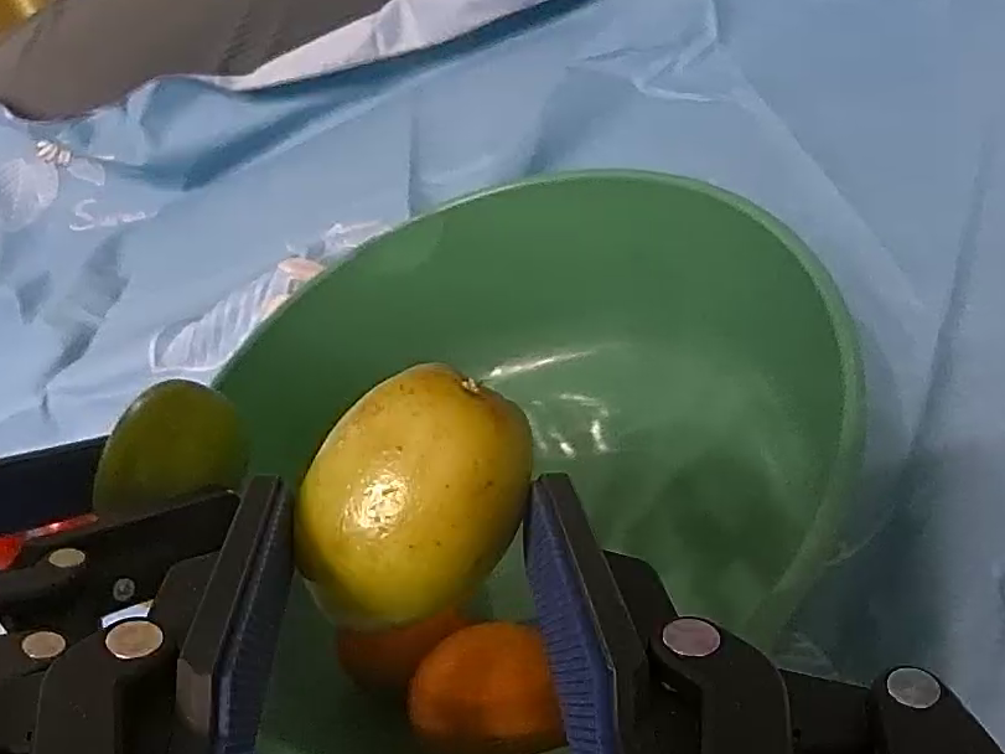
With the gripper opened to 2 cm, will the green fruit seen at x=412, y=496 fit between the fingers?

no

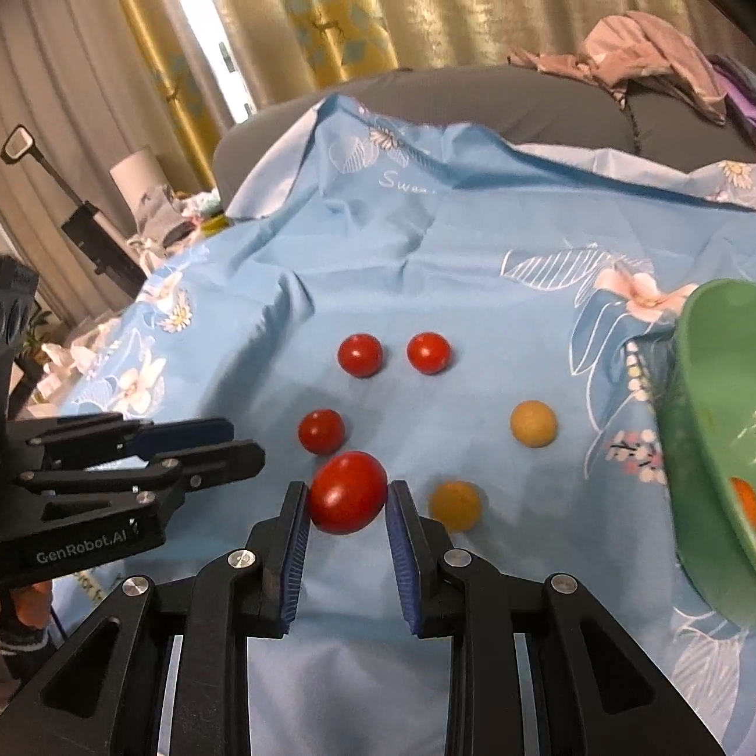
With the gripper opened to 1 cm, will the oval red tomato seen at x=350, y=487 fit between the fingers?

no

